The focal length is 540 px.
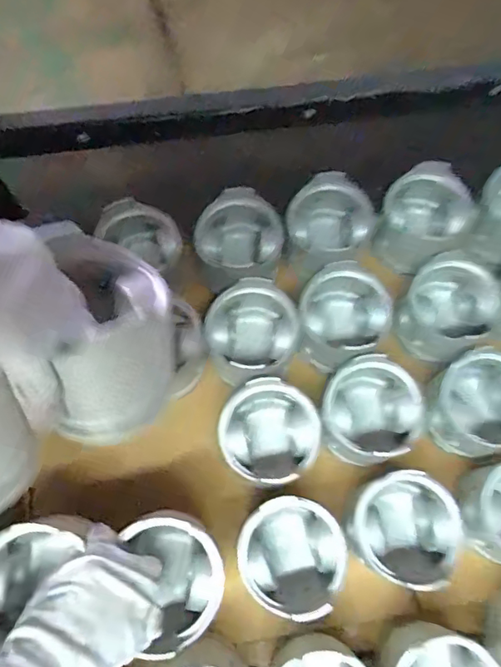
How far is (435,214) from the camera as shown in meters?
0.70

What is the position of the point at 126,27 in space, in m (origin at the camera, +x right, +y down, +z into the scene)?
(-0.419, -1.041, 1.820)

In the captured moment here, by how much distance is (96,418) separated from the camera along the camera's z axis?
0.36 metres

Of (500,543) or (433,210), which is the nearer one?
(500,543)

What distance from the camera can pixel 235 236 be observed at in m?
0.71

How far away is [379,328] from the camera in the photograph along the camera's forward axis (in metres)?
0.63

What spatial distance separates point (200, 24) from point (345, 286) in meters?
1.82

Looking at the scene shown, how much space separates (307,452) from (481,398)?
219 mm

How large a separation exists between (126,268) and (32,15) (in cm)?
188.2

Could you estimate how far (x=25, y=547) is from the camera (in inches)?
19.47

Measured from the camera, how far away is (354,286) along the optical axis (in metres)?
0.66

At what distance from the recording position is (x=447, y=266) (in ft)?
2.10

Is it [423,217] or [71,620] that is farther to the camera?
[423,217]

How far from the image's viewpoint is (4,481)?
0.33m

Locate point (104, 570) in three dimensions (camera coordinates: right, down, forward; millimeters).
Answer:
(-112, 182, 412)

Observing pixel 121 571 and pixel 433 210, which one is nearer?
pixel 121 571

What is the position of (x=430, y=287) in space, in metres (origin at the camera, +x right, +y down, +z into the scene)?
(0.225, -0.058, 0.669)

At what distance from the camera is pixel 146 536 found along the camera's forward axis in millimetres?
516

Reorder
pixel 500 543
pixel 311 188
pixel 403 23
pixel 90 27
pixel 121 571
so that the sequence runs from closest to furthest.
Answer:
1. pixel 121 571
2. pixel 500 543
3. pixel 311 188
4. pixel 403 23
5. pixel 90 27

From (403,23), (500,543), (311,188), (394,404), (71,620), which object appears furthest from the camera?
(403,23)

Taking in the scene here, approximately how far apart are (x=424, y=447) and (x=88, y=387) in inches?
18.33

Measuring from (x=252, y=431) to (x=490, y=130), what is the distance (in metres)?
0.46

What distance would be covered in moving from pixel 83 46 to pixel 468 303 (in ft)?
5.80
